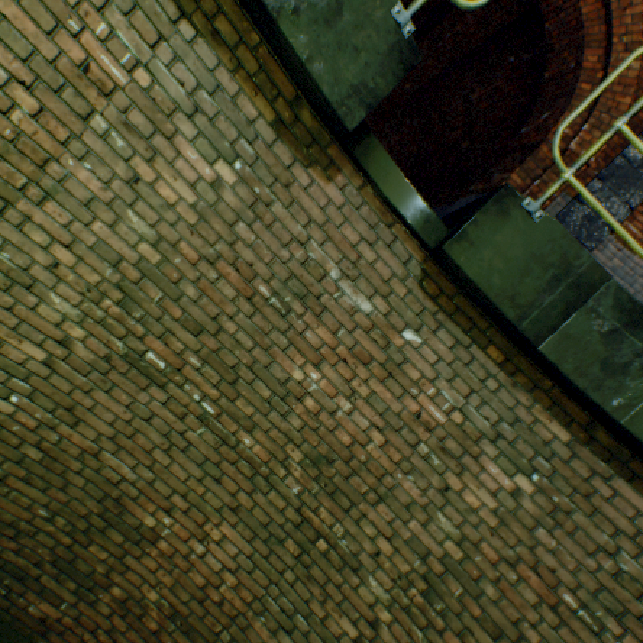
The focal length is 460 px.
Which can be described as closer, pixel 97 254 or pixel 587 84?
pixel 97 254

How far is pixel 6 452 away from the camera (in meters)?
3.15

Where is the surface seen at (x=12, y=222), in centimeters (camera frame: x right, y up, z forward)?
(-183, 57, 274)

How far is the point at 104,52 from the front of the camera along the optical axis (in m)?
2.63

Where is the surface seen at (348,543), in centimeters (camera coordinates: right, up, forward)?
(21, -176, 350)

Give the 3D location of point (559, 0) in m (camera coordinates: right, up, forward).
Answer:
(3.29, 4.39, 7.07)

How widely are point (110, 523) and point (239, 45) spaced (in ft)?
11.3

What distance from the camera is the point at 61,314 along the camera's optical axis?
3.02 meters

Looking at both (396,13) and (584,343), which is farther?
(584,343)

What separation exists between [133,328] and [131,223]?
0.70 meters

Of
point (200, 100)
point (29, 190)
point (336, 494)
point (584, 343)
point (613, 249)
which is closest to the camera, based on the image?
point (29, 190)

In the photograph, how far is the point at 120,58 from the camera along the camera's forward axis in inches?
106

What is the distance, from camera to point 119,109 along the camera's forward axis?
2.78m

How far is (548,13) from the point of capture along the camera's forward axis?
7334 mm

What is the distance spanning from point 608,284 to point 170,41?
3.16 metres

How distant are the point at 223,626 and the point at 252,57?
4.11 m

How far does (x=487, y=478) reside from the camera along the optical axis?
346cm

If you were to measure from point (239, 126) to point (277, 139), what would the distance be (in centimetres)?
26

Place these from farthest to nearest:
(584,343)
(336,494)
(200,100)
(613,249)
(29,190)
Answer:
(613,249)
(336,494)
(584,343)
(200,100)
(29,190)

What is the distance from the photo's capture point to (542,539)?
3.28m

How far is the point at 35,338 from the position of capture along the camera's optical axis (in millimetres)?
3004

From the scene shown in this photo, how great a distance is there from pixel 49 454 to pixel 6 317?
105 centimetres

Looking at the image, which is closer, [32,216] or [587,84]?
[32,216]
